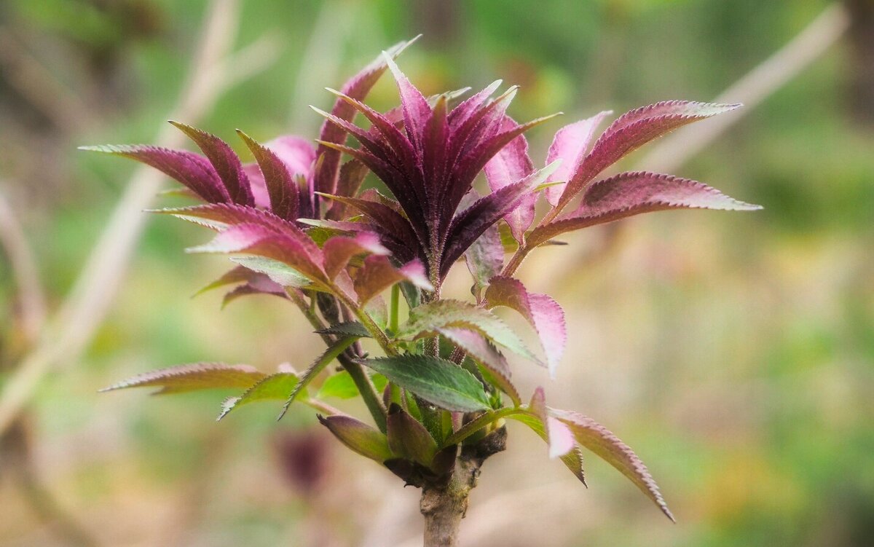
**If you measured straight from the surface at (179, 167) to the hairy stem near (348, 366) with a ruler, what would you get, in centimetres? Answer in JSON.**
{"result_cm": 5.5}

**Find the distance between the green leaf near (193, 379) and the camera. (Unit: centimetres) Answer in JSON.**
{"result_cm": 23.8}

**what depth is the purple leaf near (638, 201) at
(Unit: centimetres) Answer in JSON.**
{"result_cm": 20.8}

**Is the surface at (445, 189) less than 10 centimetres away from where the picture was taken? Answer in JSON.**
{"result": false}

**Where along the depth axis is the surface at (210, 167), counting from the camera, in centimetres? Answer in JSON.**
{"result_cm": 22.5}

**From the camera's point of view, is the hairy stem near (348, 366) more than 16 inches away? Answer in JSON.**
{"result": false}

